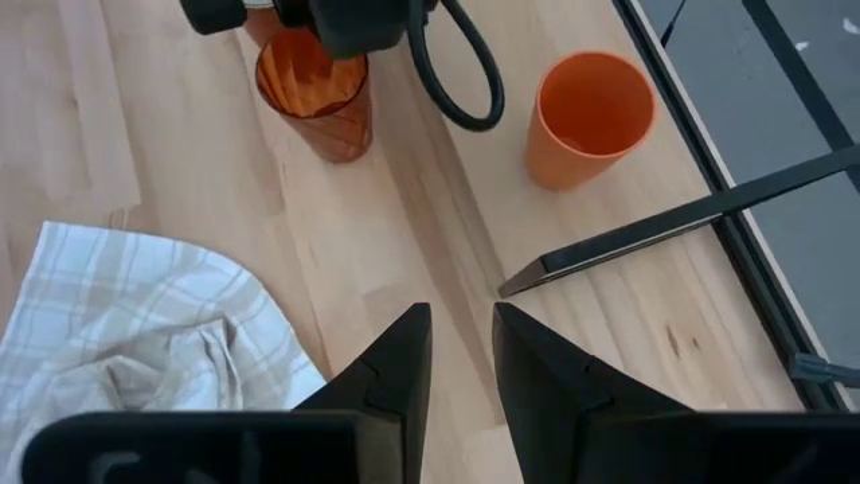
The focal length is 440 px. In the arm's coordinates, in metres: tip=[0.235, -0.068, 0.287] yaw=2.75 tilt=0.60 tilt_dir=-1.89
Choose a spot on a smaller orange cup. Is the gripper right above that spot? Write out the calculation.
Smaller orange cup: at (595, 108)
Going straight down, the gripper lands at: (454, 345)
Error right in the picture ≈ 0.110 m
Error up in the picture ≈ 0.177 m
Picture right, in the arm's axes = (cos(yaw), sin(yaw)) = (cos(2.75), sin(2.75)) = (-0.924, 0.382)
Picture up, in the arm's axes = (-sin(yaw), cos(yaw)) = (-0.382, -0.924)
Move = error right × picture right + error up × picture up = 0.110 × (-0.924, 0.382) + 0.177 × (-0.382, -0.924) = (-0.169, -0.122) m
New position = tip + move = (0.235, -0.068) + (-0.169, -0.122) = (0.066, -0.190) m
Length of the move = √((-0.169)² + (-0.122)²) = 0.208 m
Lined up (within 0.02 m)? 0.208 ≥ 0.02, so no
